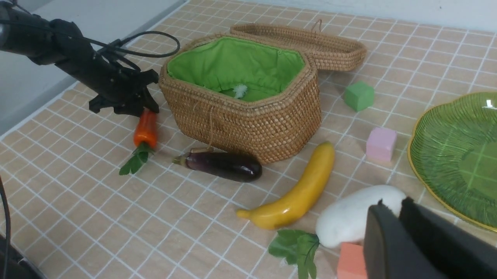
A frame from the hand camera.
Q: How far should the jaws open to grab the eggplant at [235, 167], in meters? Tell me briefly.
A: The real-world width of the eggplant at [235, 167] is close to 0.039 m.
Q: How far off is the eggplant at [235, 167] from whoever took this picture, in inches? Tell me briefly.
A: The camera sees the eggplant at [235, 167] at a depth of 21.7 in.
